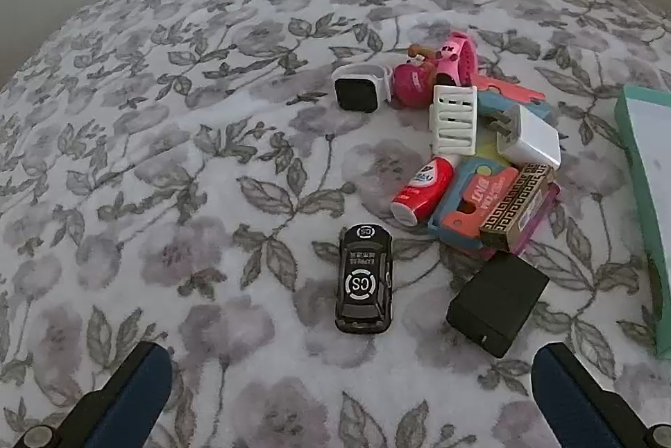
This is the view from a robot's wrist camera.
Input: which direction does the black charger block seen at (x=491, y=309) need to be dragged to reach the black toy car seen at (x=364, y=290), right or left?
Output: left
Input: Going by the photo, to move the black toy car seen at (x=364, y=290) to where the white charger seen at (x=526, y=139) is, would you go right or left?
Output: right
Input: Quick check: is the black toy car seen at (x=364, y=290) less than 6 cm wide? Yes or no?
Output: yes
Input: In the image, is the white charger seen at (x=526, y=139) up or down from the black toy car seen at (x=364, y=290)?
Output: up
Input: In the image, to move the white charger seen at (x=526, y=139) to the black charger block seen at (x=491, y=309), is the direction down or up?
Output: down
